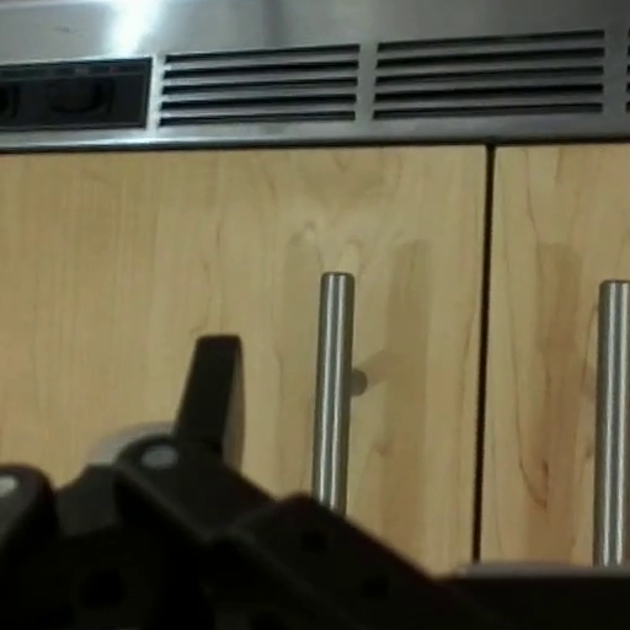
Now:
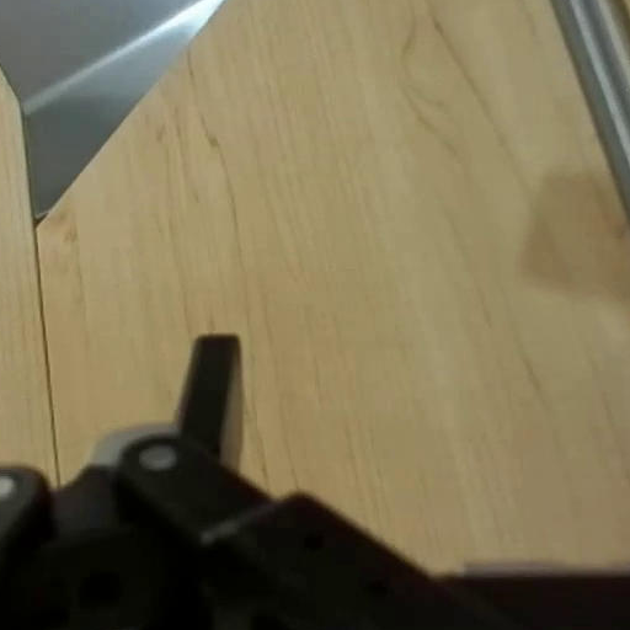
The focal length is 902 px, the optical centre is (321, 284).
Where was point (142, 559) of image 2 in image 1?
on the gripper
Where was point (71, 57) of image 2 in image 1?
out of view
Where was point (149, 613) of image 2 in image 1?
on the gripper
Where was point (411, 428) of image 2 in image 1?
out of view
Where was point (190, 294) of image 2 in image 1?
out of view
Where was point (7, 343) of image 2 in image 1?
out of view
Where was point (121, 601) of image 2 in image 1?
on the gripper
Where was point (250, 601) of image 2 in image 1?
on the gripper
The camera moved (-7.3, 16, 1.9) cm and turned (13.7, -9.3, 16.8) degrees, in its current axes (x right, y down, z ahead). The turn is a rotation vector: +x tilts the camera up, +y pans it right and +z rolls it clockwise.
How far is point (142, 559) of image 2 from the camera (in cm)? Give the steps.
Match in image 1: it moves with the camera, so can't triangulate
Depth ≈ 11.3 cm
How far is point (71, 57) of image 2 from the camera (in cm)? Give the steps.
Match in image 1: out of view, so can't triangulate
Depth ≈ 45.7 cm
